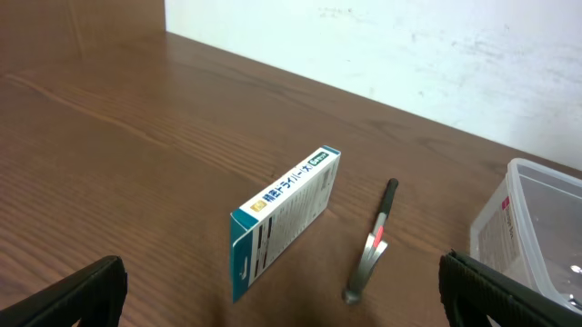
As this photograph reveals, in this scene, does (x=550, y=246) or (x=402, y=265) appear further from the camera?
(x=550, y=246)

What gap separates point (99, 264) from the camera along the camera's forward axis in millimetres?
81

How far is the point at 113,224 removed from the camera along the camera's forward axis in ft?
0.893

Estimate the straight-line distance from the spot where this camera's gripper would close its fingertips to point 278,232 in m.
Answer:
0.154

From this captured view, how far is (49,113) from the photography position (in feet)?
1.242

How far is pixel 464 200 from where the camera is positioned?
15.74 inches

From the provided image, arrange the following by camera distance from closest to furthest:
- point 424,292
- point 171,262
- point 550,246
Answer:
1. point 171,262
2. point 424,292
3. point 550,246

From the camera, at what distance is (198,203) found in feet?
1.022

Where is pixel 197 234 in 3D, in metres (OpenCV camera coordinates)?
(-0.090, 0.067, 0.280)

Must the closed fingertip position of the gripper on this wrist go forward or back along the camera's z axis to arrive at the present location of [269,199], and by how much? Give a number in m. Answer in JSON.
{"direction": "forward", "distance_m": 0.129}

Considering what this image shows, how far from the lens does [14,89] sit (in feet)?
1.326

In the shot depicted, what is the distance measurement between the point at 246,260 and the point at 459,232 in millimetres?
269

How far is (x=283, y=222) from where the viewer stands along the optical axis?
9.57 inches

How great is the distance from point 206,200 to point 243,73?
1.142ft

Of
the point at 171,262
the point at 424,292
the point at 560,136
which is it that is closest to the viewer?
the point at 171,262

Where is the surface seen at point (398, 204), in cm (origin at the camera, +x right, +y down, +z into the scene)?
(13.2, 5.1, 36.8)

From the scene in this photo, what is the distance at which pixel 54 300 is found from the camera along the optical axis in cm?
6.4

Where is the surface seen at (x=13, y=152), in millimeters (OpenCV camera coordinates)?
(-303, -13, 317)

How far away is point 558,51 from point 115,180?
0.645 m

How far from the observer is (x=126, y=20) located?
585 mm

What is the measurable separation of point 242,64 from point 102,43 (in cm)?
26.4

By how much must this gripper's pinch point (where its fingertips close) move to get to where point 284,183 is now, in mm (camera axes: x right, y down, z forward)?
(-6, -18, 146)

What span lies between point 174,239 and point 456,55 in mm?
524

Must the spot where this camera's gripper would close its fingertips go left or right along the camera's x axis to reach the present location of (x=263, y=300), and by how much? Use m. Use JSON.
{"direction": "left", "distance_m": 0.024}

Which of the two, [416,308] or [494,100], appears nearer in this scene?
[416,308]

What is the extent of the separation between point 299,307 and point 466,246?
0.699 ft

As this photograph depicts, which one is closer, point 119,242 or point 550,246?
point 119,242
